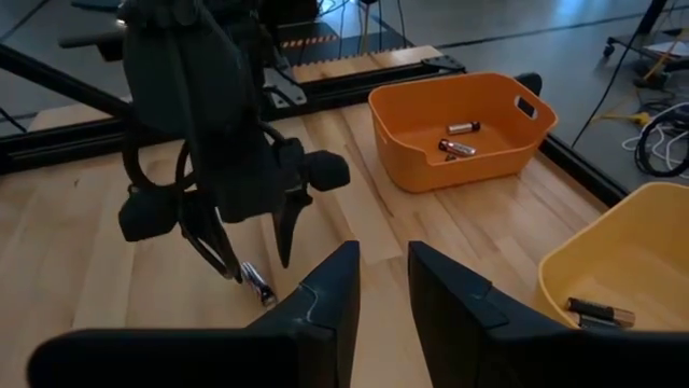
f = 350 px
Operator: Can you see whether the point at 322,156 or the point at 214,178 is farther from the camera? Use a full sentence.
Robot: For the point at 322,156 versus the point at 214,178, the deeper object is the point at 322,156.
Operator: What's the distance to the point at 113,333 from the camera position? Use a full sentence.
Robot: The distance from the camera to the point at 113,333 is 3.5cm.
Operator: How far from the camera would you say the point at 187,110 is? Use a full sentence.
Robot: The range from the camera to the point at 187,110 is 19.1cm.
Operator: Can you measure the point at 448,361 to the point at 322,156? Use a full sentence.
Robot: The vector from the point at 448,361 to the point at 322,156 has a length of 24.7cm.
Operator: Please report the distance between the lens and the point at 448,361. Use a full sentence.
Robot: The point at 448,361 is at a depth of 7.3cm.
